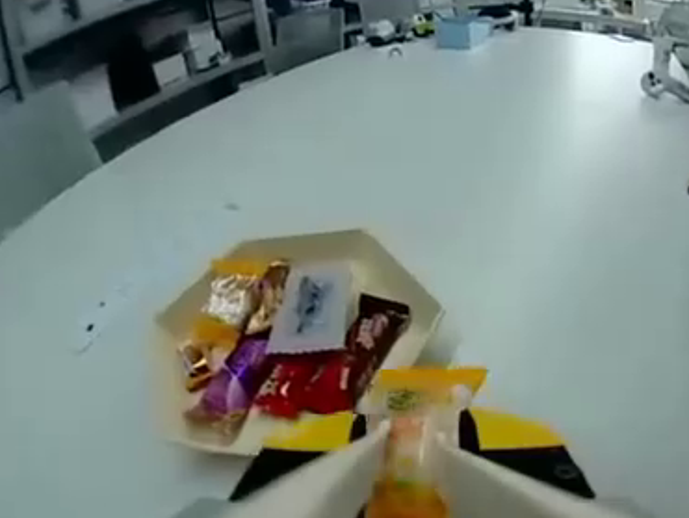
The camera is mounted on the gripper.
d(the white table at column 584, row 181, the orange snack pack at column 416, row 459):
38 centimeters
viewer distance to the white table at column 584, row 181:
37 centimeters
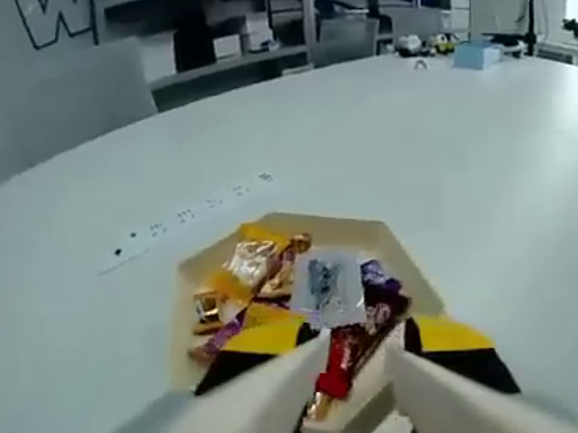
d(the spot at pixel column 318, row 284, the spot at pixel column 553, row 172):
39 centimeters
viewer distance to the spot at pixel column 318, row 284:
25 centimeters
